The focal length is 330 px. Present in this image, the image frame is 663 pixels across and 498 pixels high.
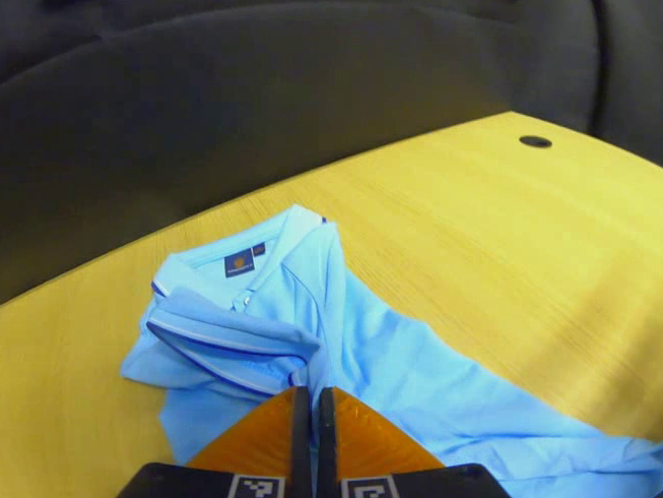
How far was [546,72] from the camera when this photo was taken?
0.452 metres

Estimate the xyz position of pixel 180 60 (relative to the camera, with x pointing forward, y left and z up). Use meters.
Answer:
(0.216, 0.130, 0.187)

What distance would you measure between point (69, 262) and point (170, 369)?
25.5 centimetres

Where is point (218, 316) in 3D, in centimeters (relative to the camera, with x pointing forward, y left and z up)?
(17.3, 6.4, -4.4)

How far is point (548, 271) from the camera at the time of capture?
21.0 cm

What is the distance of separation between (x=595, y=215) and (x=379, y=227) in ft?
0.758

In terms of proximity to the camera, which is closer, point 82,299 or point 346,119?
point 82,299

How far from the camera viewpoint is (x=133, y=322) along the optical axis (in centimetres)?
23.2

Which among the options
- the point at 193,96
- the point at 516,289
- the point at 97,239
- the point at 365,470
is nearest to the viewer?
the point at 365,470

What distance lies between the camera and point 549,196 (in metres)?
0.287

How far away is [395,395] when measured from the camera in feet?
0.514

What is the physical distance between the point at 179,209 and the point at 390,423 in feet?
1.096

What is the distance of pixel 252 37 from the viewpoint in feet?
0.761

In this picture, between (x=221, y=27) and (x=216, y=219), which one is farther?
(x=216, y=219)

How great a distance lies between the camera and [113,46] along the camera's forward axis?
0.561 feet

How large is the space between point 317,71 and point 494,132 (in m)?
0.314

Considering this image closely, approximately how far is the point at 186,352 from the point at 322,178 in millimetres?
284

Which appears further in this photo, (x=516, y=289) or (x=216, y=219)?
(x=216, y=219)

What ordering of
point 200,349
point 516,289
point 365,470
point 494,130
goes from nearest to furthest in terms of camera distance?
point 365,470 → point 200,349 → point 516,289 → point 494,130

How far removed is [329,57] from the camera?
0.285 m

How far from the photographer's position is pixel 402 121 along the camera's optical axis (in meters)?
0.399

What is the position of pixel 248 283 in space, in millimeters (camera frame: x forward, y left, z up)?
(257, 68, -32)

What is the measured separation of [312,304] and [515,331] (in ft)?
0.455
